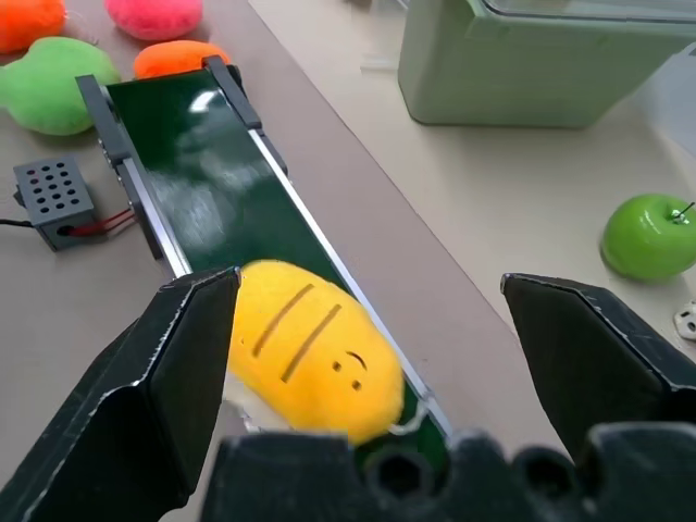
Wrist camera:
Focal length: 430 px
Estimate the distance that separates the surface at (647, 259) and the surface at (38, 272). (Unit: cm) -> Just about 46.8 cm.
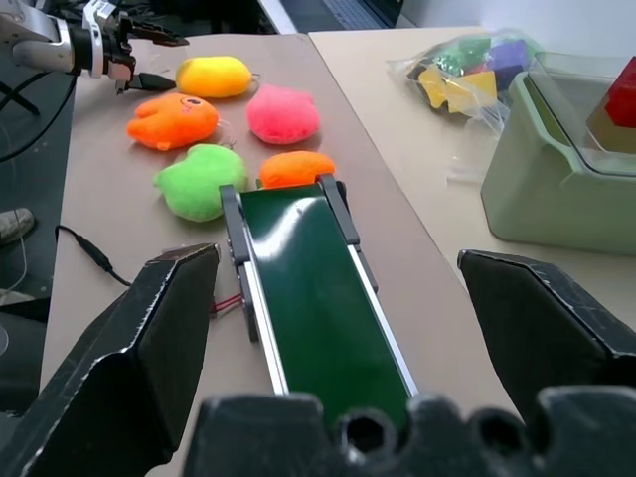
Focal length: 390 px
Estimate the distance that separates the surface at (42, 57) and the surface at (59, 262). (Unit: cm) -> Just about 26.8 cm.
